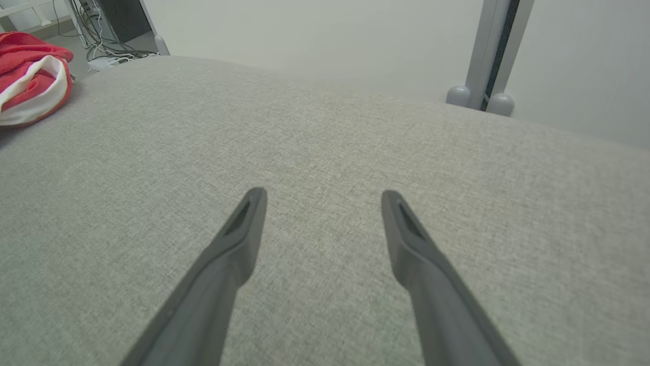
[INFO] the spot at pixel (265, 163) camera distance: 19.9 cm
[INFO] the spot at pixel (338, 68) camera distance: 64.5 cm
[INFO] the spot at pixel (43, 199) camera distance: 19.7 cm
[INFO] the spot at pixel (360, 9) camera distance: 53.4 cm
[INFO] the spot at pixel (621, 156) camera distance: 19.0 cm
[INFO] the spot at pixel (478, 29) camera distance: 44.6 cm
